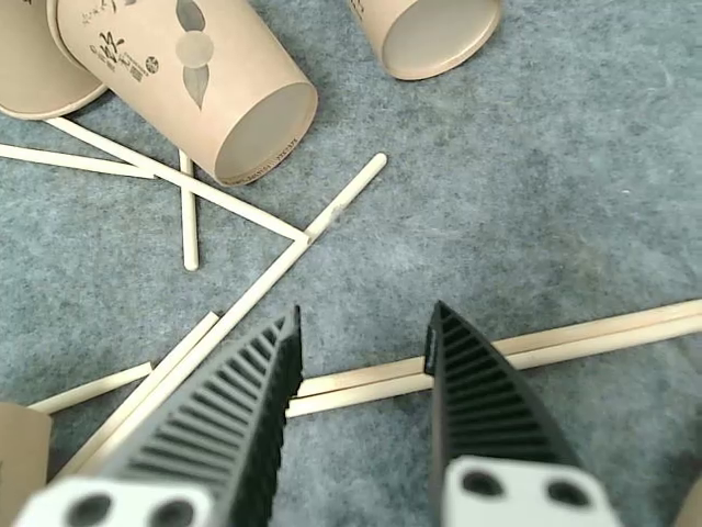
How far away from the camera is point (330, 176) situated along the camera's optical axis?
212 mm

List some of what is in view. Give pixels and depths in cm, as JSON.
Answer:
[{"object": "leaf-print cup", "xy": [196, 82], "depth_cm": 17.1}]

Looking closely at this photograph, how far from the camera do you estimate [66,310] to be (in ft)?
0.656

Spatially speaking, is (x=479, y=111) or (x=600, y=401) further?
(x=479, y=111)

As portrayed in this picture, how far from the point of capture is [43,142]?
9.26 inches

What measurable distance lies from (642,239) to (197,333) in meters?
0.171

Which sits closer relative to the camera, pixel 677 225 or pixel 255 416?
pixel 255 416

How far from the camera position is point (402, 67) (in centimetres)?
21.9

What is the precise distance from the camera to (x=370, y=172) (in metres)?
0.206

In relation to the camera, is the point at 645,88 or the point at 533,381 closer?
the point at 533,381

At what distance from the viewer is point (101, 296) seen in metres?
0.201

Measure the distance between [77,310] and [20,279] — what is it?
32mm

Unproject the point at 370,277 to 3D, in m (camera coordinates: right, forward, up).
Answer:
(0.008, 0.192, -0.005)

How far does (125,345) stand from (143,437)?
11.6 centimetres

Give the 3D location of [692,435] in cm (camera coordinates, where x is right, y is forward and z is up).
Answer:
(11.1, 15.9, -5.5)

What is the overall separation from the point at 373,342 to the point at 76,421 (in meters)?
0.112

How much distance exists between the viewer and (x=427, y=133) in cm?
21.6

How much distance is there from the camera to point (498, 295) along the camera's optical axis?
0.605ft
